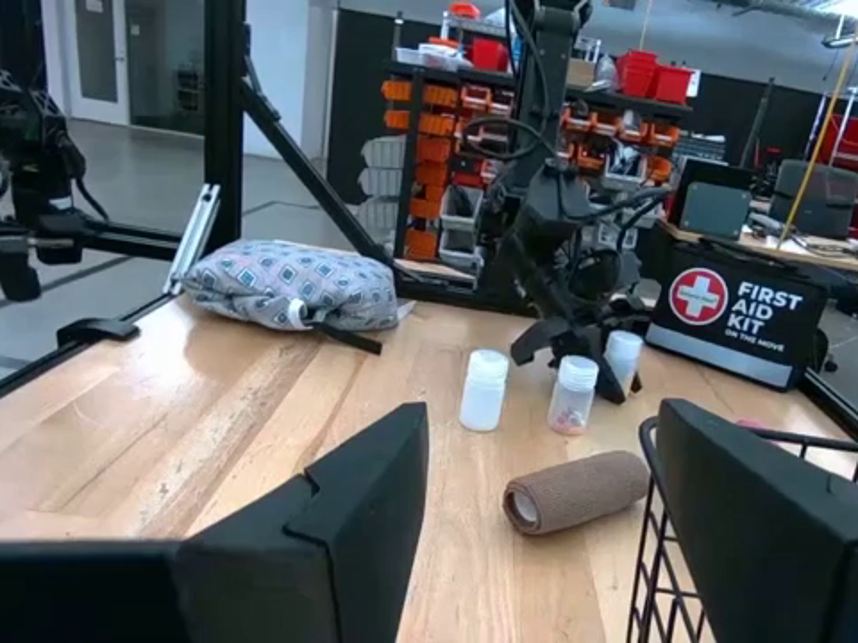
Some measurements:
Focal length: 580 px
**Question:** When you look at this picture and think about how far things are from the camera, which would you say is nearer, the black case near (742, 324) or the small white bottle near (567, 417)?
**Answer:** the small white bottle

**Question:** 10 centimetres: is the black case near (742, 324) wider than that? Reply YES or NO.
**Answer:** YES

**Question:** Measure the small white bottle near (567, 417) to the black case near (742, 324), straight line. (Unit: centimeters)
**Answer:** 28.6 centimetres

